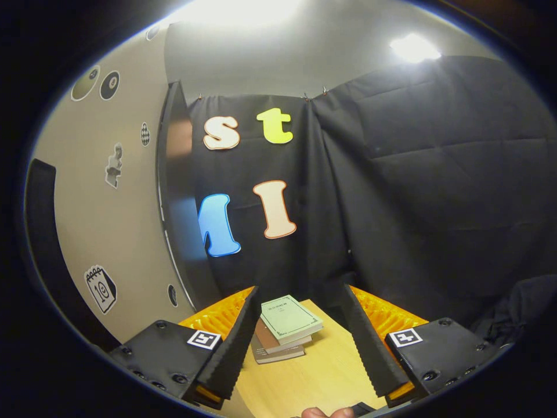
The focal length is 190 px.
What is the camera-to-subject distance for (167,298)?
226mm

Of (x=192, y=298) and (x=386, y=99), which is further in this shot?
(x=386, y=99)

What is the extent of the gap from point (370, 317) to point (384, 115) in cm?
94.5

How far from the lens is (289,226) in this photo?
3.014 ft

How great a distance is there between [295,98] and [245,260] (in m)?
1.17

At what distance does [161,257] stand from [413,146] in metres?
0.92

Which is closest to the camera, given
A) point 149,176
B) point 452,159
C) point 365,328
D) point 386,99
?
point 365,328

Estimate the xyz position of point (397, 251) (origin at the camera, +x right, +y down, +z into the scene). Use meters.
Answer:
(0.520, 0.215, 0.680)

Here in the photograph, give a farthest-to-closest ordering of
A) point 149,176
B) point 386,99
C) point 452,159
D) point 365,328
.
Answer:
1. point 386,99
2. point 452,159
3. point 149,176
4. point 365,328

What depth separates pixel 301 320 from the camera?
515 mm

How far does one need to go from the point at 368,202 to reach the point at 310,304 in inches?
24.56

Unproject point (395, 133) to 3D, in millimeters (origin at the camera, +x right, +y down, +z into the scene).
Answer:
(513, -397, 651)

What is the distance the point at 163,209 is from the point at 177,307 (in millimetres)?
197

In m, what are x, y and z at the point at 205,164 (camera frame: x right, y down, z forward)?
(-0.346, -0.233, 0.799)

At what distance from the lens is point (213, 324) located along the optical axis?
84mm

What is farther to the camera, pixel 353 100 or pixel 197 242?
pixel 353 100

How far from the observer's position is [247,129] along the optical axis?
3.008 feet

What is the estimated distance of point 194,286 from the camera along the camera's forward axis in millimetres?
335

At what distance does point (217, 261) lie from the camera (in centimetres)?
77.0

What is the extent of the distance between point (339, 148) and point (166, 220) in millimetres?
892

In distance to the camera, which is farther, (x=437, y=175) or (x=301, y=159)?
(x=301, y=159)

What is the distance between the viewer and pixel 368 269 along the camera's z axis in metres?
0.78

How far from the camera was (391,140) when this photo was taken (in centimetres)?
67.1
